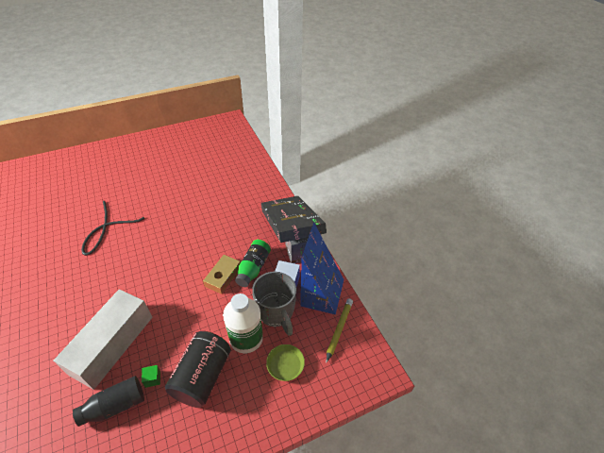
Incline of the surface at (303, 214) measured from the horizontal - 28°
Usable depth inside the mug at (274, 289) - 3.1 inches
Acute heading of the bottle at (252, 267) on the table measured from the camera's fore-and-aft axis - 19°
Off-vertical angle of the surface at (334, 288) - 24°
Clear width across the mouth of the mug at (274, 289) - 3.1 inches
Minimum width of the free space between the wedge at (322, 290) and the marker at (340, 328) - 0.5 inches
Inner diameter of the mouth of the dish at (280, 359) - 2.7 inches
